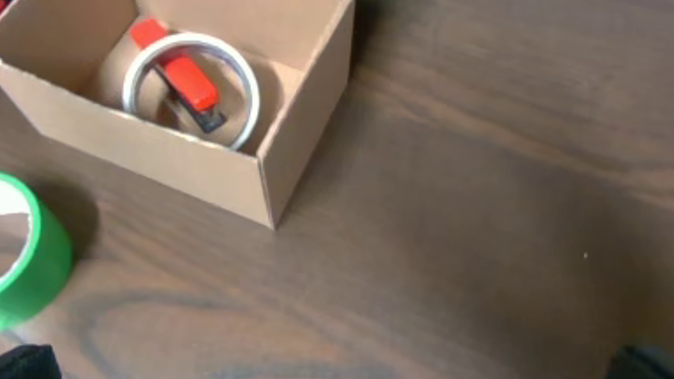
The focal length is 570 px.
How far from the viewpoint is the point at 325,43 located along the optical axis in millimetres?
337

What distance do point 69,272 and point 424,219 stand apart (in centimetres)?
24.0

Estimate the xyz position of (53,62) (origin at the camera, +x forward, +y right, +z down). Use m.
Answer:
(0.394, -0.198, -0.089)

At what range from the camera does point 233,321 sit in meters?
0.364

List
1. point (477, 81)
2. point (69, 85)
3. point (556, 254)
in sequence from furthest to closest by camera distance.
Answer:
1. point (477, 81)
2. point (69, 85)
3. point (556, 254)

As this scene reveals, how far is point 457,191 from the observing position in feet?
1.340

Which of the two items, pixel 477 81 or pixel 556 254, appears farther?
pixel 477 81

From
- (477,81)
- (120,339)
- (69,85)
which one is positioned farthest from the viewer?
(477,81)

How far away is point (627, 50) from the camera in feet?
1.537

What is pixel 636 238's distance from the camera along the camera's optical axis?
0.396 meters

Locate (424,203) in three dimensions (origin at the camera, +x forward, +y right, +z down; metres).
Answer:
(0.404, 0.061, 0.010)

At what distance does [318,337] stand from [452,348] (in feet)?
0.276

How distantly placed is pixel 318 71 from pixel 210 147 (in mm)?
85

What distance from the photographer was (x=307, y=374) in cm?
35.1

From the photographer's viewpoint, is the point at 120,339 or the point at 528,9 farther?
the point at 528,9

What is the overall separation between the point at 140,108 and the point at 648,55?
1.334 feet

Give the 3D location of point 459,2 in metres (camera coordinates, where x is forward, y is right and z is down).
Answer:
(0.486, 0.104, -0.160)

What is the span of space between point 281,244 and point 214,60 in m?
0.164

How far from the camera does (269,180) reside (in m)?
0.330

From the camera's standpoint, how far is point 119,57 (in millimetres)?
449

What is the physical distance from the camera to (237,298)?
1.215 ft

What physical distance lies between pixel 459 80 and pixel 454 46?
33 millimetres

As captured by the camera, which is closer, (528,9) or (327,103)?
(327,103)
